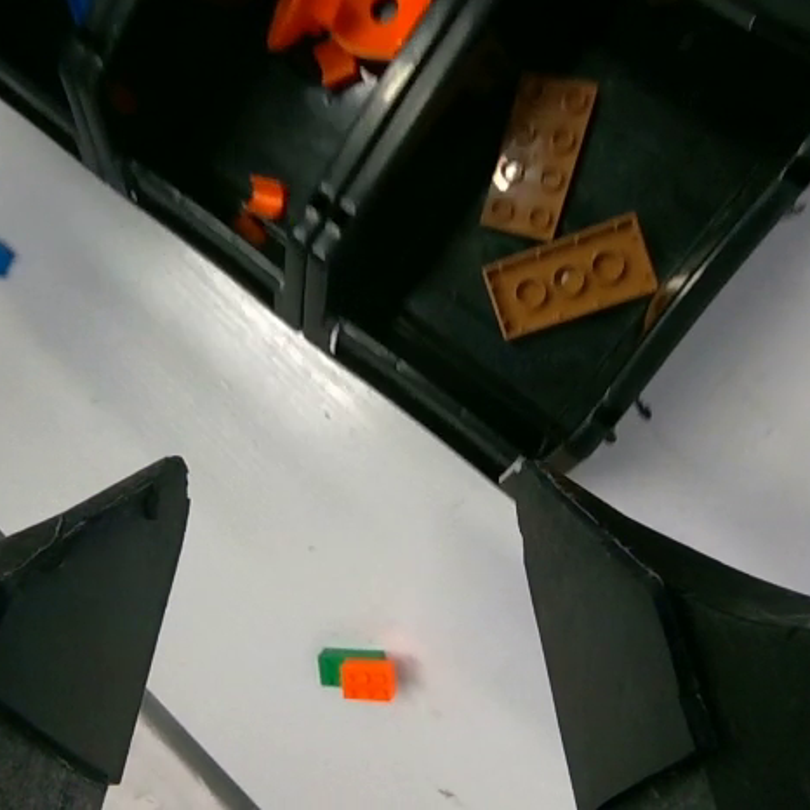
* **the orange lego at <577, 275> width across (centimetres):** 3.2
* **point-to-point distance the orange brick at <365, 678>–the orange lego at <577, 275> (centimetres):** 20.6
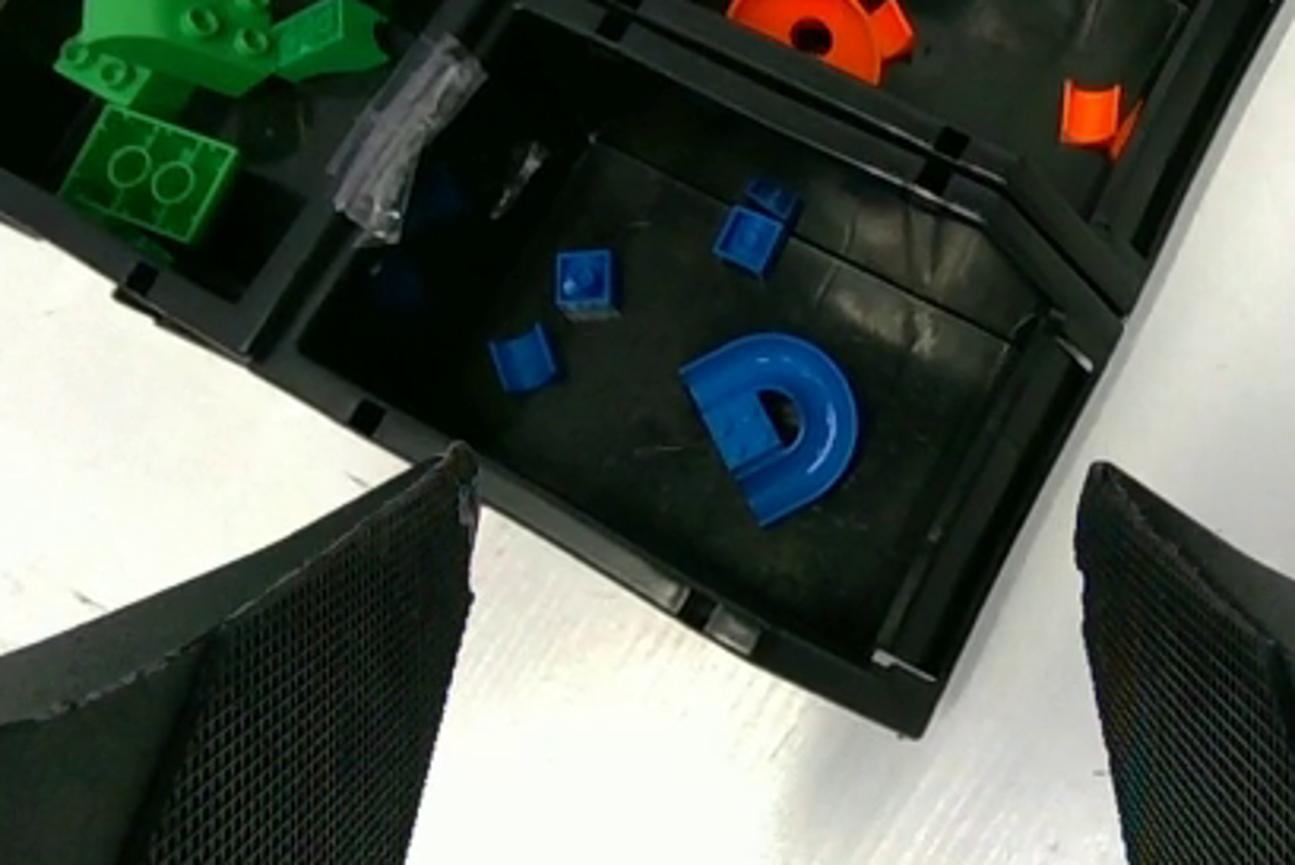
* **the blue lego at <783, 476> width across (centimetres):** 3.9
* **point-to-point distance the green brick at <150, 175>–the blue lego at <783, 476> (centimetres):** 20.9
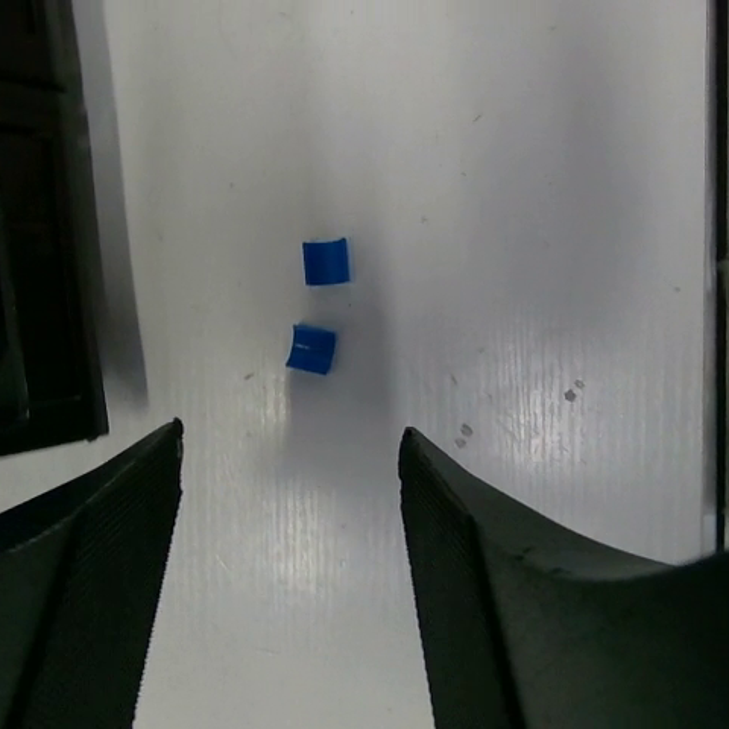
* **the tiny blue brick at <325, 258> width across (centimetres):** 1.6
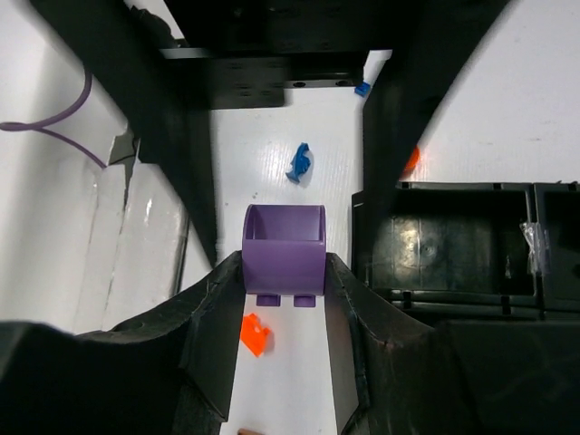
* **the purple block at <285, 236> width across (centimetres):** 3.2
